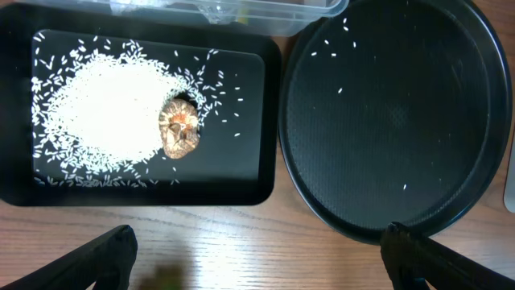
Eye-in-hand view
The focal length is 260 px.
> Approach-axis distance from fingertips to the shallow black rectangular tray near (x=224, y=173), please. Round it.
20cm
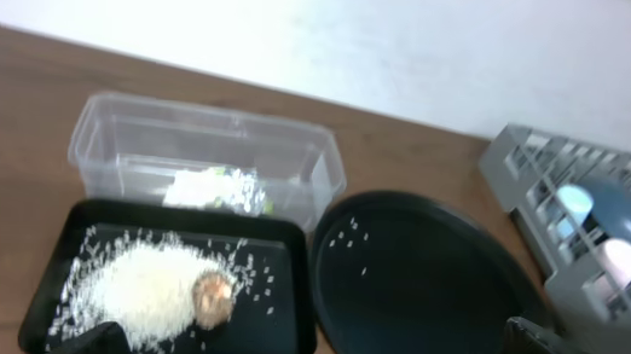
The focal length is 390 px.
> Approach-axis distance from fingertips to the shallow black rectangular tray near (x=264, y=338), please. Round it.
25cm
